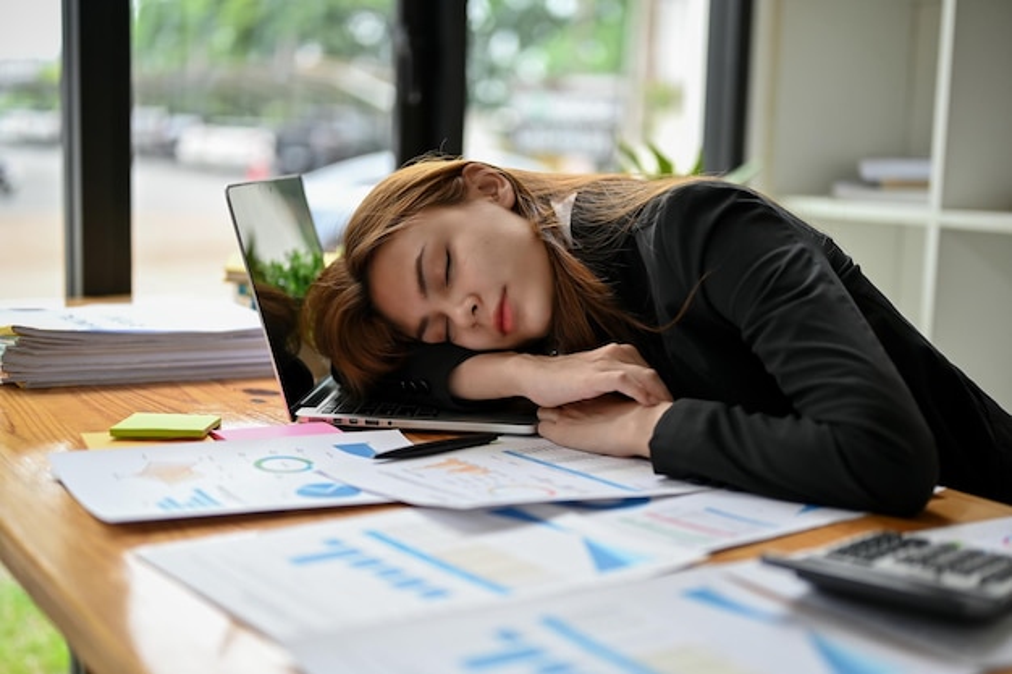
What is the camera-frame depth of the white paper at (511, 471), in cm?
99.3
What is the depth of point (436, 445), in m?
1.097
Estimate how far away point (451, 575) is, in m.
0.771
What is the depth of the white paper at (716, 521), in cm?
89.2
